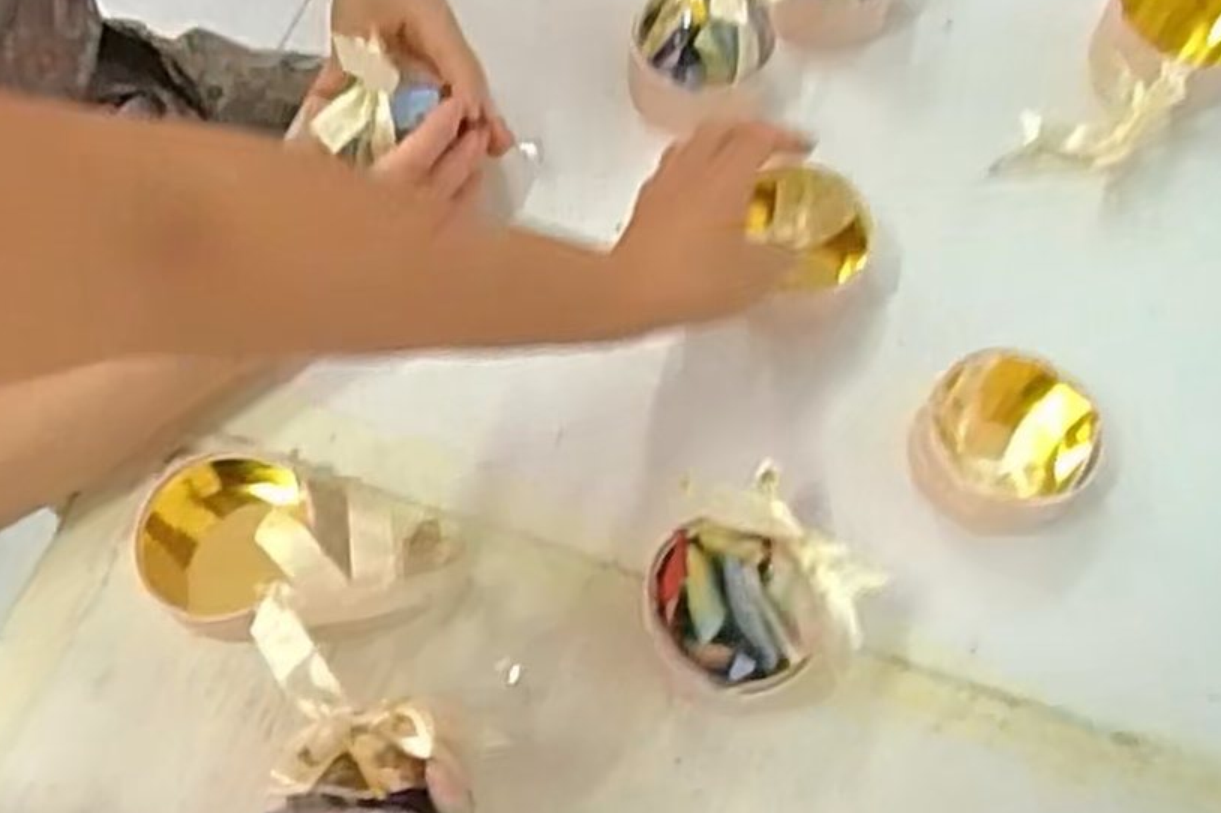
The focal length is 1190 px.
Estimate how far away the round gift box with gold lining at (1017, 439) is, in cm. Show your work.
Endpoints: (907, 439), (1103, 439)
True size ≈ 9.7 cm
Apparent size = 1103 − 907 = 196 px
Distance = focal length × true size / apparent size = 1190 × 9.7 / 196 = 58.9 cm
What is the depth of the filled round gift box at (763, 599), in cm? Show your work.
Endpoints: (672, 529), (829, 687)
True size ≈ 10.0 cm
Apparent size = √((829 − 672)² + (687 − 529)²) = 223 px
Distance = focal length × true size / apparent size = 1190 × 10.0 / 223 = 53.4 cm
